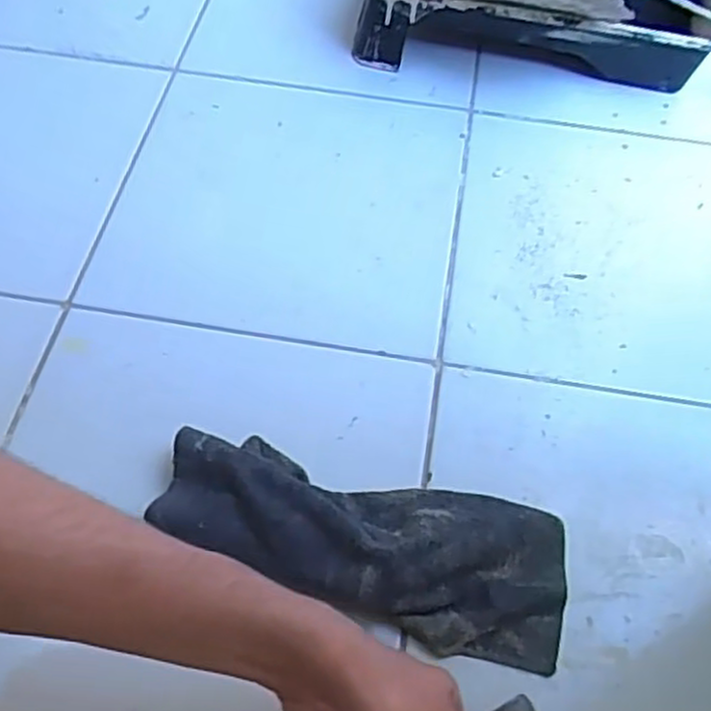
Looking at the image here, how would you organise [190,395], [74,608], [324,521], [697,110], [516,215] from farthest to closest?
[697,110] → [516,215] → [190,395] → [324,521] → [74,608]

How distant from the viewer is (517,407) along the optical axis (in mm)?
572

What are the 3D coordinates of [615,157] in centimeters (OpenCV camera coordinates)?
(24.4, -18.6, 72.2)

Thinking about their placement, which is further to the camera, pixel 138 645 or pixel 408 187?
pixel 408 187

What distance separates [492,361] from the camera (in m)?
0.594

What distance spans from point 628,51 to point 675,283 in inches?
9.77

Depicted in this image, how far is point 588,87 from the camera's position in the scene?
77.7 cm

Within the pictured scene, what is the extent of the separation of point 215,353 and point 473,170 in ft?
0.979

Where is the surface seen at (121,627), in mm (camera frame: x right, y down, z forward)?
(-99, 116, 322)

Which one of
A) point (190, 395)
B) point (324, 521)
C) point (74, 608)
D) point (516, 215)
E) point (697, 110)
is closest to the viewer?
point (74, 608)

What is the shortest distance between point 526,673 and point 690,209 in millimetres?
437

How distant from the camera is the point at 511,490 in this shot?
1.742 ft

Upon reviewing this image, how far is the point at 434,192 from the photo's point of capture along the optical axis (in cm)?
68.6

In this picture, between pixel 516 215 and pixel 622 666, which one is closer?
pixel 622 666

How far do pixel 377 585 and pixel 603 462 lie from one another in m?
0.196

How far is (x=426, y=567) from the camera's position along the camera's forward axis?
46.6 centimetres

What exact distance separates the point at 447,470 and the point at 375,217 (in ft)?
0.819

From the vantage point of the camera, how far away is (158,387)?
1.872 feet

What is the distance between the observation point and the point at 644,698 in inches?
18.29

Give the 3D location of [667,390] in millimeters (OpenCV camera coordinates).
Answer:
(238, 27, 584)

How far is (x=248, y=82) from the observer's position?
0.763 metres

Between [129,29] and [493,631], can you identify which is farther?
[129,29]

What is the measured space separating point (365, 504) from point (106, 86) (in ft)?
1.751
